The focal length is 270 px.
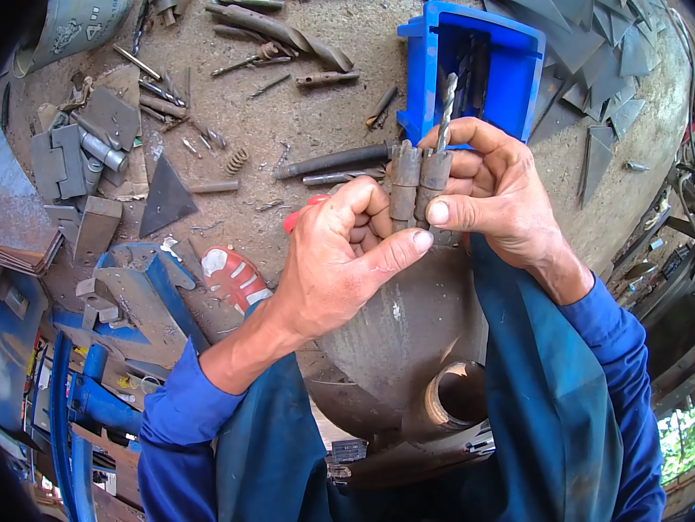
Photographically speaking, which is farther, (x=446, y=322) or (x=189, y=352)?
(x=446, y=322)

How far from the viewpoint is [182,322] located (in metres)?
0.488

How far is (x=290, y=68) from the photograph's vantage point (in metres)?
0.242

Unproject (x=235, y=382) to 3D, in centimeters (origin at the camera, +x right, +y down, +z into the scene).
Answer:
(-9.9, 10.5, 20.1)

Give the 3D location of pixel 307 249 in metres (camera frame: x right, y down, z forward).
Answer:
(-0.025, -0.007, 0.165)

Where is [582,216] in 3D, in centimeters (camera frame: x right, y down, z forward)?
(53.8, -10.5, 43.0)

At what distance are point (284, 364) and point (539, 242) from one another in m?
0.358

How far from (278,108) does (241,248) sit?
24.1 centimetres

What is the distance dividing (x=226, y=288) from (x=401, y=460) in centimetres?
44.0

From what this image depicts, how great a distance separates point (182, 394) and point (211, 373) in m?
0.046

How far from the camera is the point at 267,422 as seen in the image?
10.14 inches

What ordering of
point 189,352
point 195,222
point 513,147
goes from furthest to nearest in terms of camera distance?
1. point 195,222
2. point 189,352
3. point 513,147

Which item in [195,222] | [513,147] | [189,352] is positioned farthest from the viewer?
[195,222]

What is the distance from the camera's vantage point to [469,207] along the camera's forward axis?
0.152 meters

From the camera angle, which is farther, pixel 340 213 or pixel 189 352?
pixel 189 352

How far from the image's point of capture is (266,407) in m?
0.278

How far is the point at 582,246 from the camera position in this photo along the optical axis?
50.1 cm

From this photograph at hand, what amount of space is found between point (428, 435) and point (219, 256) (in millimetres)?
425

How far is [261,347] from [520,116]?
13.51 inches

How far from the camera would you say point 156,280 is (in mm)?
387

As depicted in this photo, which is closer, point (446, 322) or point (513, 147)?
point (513, 147)

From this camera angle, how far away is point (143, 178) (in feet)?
0.994

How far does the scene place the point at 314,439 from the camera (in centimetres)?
25.2
